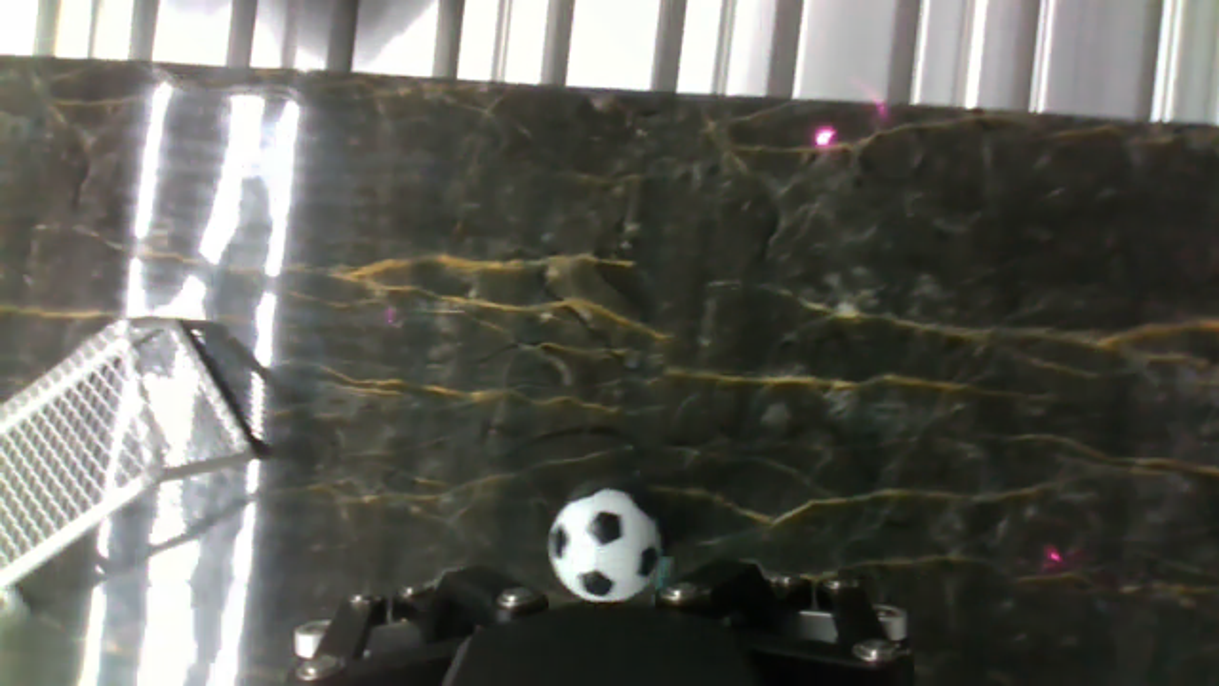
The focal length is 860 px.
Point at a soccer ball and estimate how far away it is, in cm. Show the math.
Position in the image: (602, 545)
Opposite edges: (564, 508), (643, 587)
Span in pixels = √((643 - 564)² + (587 - 508)²) = 112 px
True span ≈ 3.5 cm
Depth = focal length × true span / span in pixels = 860 × 3.5 / 112 = 26.9 cm
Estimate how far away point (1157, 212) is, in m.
0.282
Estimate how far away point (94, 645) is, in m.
0.324
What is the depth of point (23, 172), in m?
0.331
